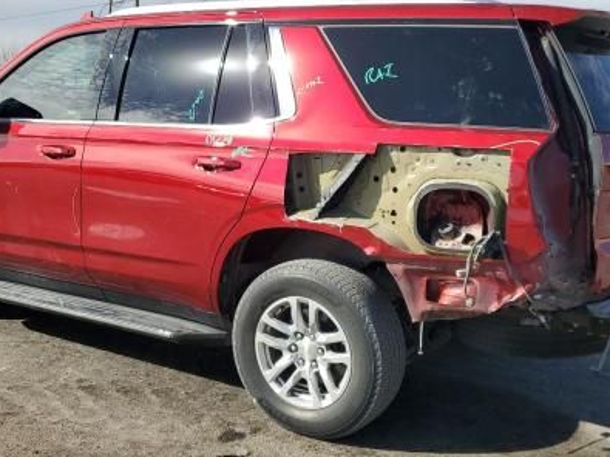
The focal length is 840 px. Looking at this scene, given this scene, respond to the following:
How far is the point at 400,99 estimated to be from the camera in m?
3.65

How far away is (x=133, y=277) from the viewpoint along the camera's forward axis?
4.37 m

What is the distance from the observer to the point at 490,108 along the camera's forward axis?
11.4 ft

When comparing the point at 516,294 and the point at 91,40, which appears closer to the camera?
the point at 516,294

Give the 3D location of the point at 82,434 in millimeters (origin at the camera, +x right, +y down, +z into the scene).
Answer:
(-1010, 936, 3767)

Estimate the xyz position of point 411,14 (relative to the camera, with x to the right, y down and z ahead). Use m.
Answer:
(0.46, -0.94, 3.68)

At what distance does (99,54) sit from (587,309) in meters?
2.88

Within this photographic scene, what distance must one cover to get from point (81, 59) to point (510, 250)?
2697mm

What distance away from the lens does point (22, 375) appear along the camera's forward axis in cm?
446

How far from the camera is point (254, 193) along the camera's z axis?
3.84 metres

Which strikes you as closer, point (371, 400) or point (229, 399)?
point (371, 400)

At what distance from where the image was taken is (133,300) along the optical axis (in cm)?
449

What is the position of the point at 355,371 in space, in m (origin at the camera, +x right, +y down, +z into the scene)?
(0.22, 0.62, 3.63)

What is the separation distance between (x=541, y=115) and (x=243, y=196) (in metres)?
1.36

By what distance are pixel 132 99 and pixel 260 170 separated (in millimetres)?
1009

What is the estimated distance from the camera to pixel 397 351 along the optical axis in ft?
11.9

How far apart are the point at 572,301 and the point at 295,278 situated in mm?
1171

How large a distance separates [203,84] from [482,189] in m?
1.57

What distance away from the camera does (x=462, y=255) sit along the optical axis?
344 centimetres

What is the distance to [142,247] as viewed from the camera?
426 cm
